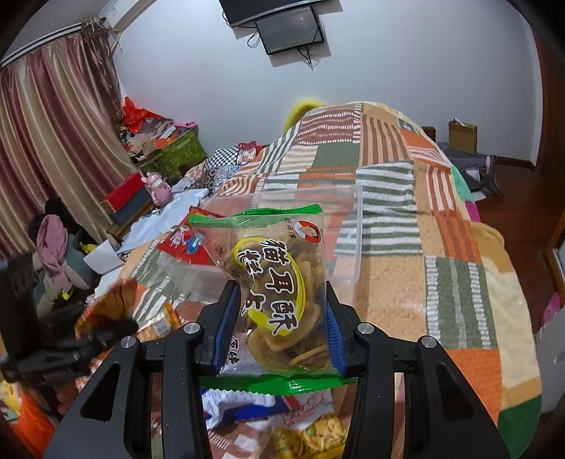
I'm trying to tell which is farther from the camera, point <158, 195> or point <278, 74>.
Point <278, 74> is the more distant one.
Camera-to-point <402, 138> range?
461mm from the camera.
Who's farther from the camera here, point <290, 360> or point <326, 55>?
I'd go with point <326, 55>.
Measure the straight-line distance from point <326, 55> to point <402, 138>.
Roughly 1095mm.
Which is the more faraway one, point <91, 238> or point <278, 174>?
Point <91, 238> is the more distant one.
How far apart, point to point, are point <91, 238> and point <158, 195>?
I get 728mm.
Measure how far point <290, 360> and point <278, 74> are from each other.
The distance is about 1646mm.
